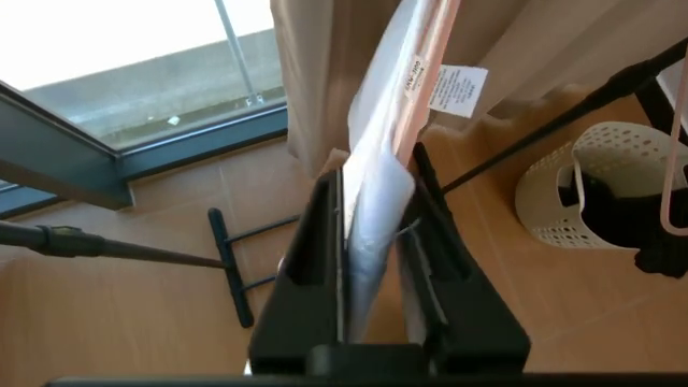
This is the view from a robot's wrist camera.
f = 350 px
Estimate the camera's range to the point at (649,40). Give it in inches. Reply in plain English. From the viewpoint of this photo, the point at (649,40) is 40.6 in away.
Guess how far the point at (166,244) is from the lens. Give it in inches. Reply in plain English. The point at (166,244) is at a depth of 45.5 in.
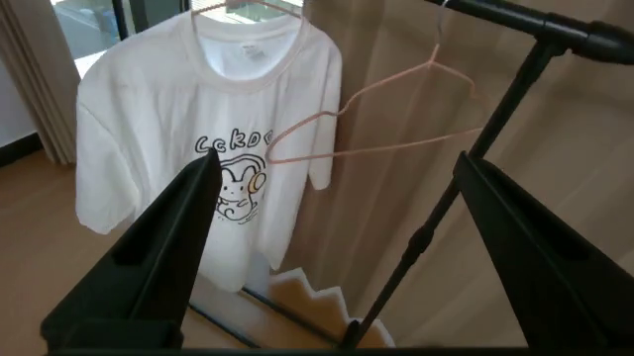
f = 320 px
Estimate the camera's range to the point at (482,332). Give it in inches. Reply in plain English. From the viewpoint of this photo, the point at (482,332) is 36.0 in away.
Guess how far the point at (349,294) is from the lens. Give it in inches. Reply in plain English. The point at (349,294) is at a depth of 48.1 in.
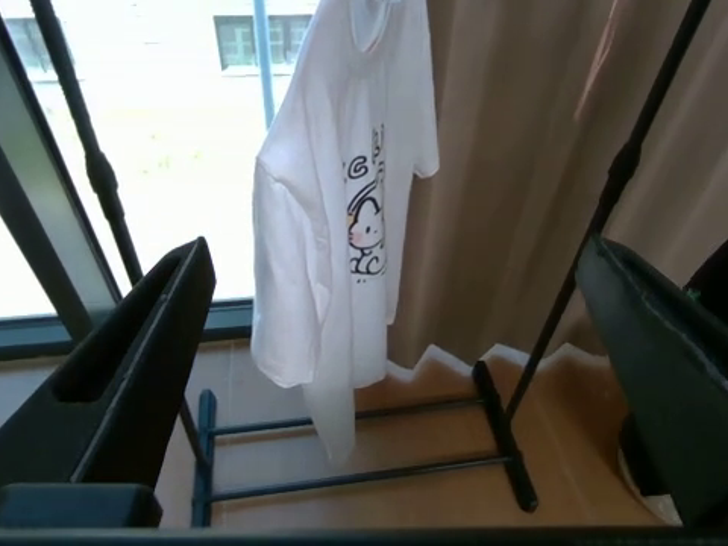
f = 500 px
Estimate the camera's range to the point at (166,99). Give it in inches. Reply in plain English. From the viewpoint of this photo, the point at (166,99) is 39.7 in away.
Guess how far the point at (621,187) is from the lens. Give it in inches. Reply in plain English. The point at (621,187) is at a depth of 29.1 in.
